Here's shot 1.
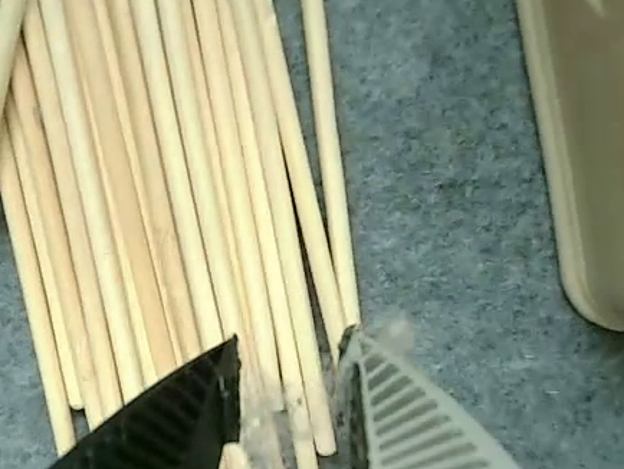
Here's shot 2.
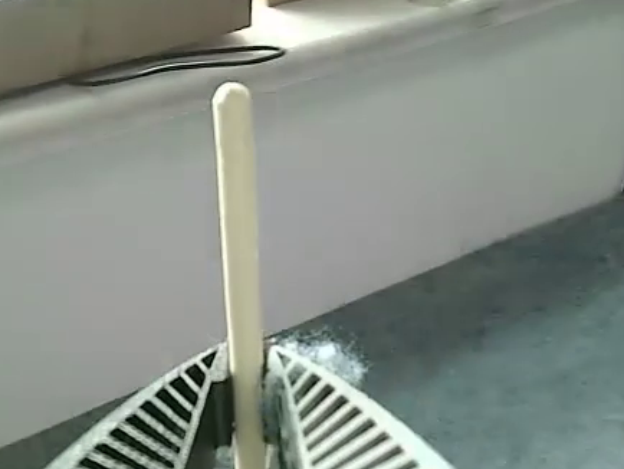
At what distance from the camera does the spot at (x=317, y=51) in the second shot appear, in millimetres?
452

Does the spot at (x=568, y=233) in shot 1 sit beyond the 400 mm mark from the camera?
no

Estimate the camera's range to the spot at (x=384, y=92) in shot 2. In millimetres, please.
530

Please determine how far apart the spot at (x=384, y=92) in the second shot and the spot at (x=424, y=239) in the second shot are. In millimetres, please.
186

